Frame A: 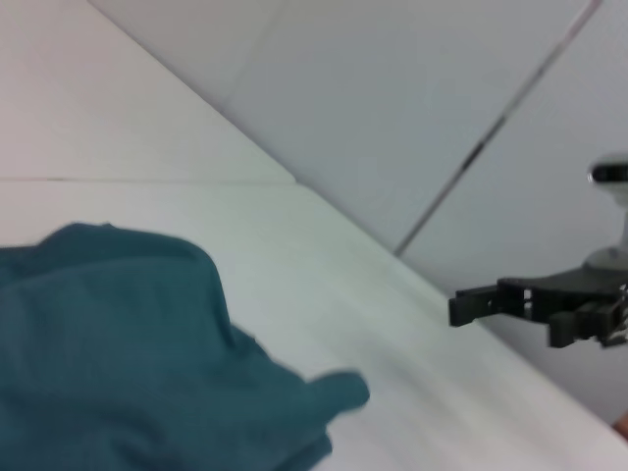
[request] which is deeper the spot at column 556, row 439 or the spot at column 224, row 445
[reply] The spot at column 556, row 439 is further.
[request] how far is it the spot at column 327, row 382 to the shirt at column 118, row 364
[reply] approx 122mm
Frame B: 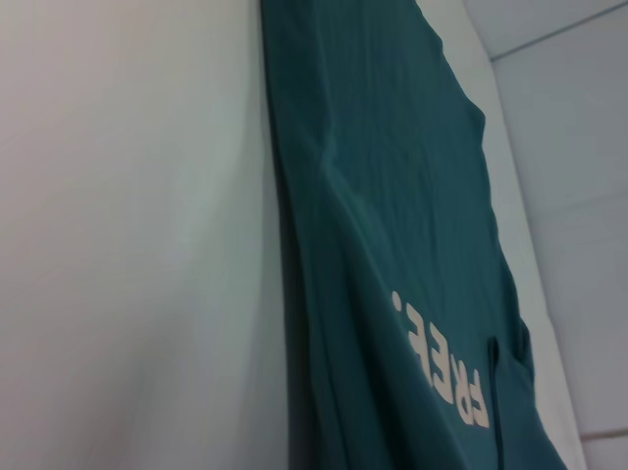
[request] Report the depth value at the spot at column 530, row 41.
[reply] Its depth is about 1231mm.
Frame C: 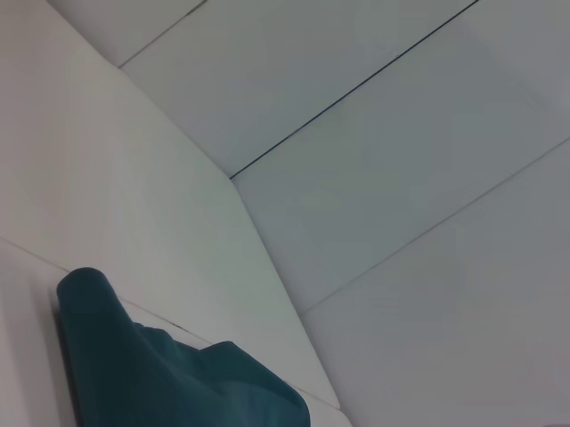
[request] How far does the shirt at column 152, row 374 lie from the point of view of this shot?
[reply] That's 336mm.
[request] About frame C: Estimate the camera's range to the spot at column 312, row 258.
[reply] Close to 1085mm.
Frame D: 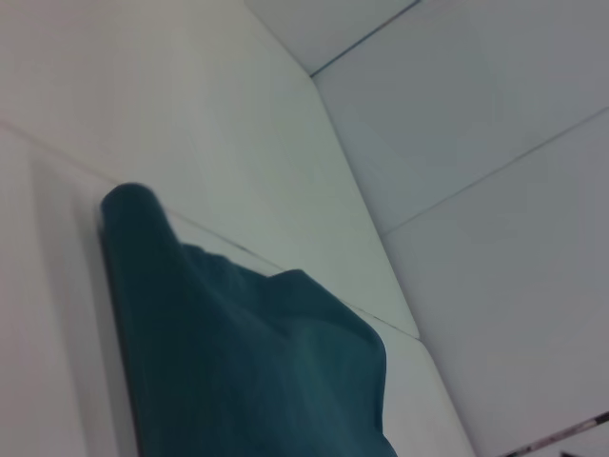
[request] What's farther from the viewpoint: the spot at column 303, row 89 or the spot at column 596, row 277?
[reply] The spot at column 303, row 89, by depth.
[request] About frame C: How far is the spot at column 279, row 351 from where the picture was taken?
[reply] Estimated at 781mm.
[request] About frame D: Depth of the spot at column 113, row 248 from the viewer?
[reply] It's 332mm away.
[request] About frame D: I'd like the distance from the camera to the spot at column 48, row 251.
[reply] Its depth is about 309mm.
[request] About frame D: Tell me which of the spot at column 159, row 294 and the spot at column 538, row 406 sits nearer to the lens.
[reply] Looks like the spot at column 159, row 294.
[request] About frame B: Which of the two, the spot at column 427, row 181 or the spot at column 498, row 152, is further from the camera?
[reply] Probably the spot at column 498, row 152.
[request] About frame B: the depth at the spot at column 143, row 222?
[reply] It's 208mm away.
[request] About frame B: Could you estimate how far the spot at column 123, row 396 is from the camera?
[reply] The spot at column 123, row 396 sits about 175mm away.
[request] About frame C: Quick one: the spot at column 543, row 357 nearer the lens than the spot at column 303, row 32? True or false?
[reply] True
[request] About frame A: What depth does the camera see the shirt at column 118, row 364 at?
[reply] Estimated at 289mm.
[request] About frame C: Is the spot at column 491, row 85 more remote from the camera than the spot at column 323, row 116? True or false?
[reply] False
